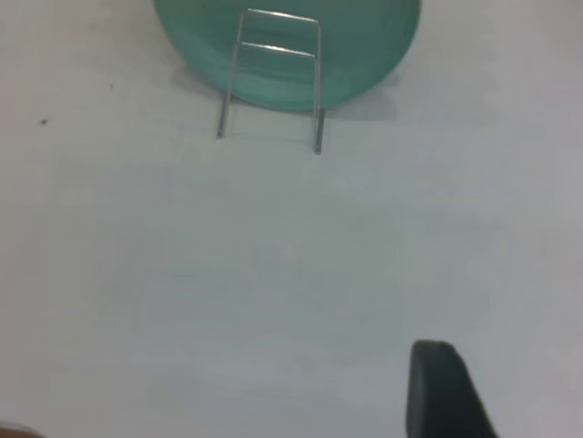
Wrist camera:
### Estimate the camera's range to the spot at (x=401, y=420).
42.4 centimeters

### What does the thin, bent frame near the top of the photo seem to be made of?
Metal wire

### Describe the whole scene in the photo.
A pale, mostly empty surface fills most of the view. At the top, a round green dish is partly cut off by the edge of the photo, with a thin metal wire frame in front of it. A blurry dark object pokes in at the lower right, and a bit of something brownish shows in the lower left corner.

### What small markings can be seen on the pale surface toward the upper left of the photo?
There are a couple of small dark specks on it.

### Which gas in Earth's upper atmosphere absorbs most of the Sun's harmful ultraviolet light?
Ozone absorbs most of the Sun's harmful ultraviolet light.

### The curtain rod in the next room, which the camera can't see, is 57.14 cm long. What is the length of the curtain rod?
The curtain rod is 57.14 cm long.

